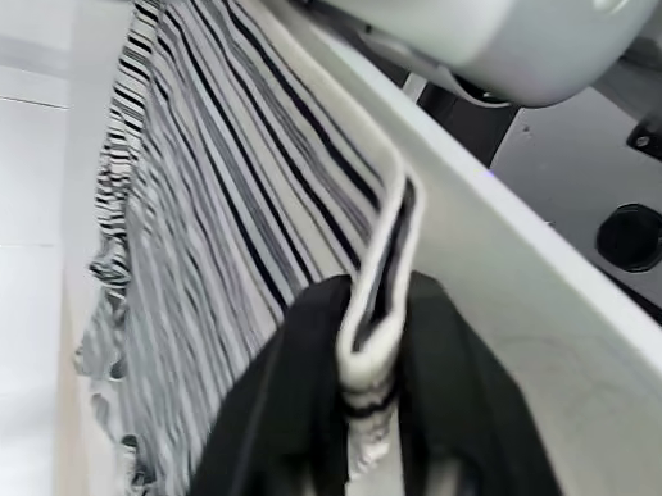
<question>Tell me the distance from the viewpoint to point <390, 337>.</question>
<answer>Around 6.7 cm</answer>
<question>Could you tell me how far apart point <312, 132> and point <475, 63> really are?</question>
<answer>Around 5.2 cm</answer>
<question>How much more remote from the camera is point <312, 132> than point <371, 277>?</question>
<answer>Around 4.1 cm</answer>
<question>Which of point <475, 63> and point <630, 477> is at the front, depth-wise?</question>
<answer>Point <630, 477></answer>
